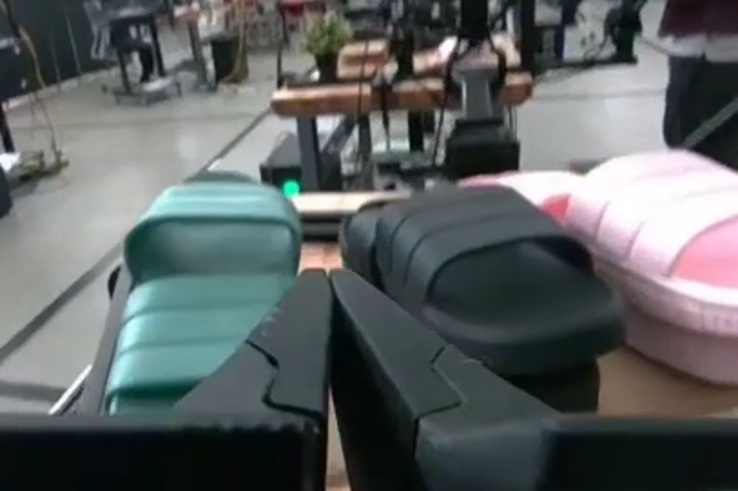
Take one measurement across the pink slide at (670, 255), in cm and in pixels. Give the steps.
Real span ≈ 10.7 cm
Opposite edges: (632, 345), (710, 162)
Span in pixels = √((710 − 632)² + (345 − 162)²) = 199 px
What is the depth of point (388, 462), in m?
0.07
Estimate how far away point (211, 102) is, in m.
5.71
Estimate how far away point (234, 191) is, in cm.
37.4
